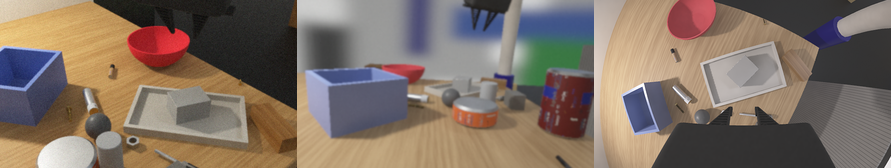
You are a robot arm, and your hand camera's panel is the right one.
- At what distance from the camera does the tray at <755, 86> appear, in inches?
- 13.0 inches
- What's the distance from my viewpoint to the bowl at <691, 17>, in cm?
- 31.9 centimeters
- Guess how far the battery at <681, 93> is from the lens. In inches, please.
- 12.6 inches
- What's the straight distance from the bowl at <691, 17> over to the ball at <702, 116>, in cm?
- 28.6 centimeters
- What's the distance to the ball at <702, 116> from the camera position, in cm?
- 30.1 centimeters
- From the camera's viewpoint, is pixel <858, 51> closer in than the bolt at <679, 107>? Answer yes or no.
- no
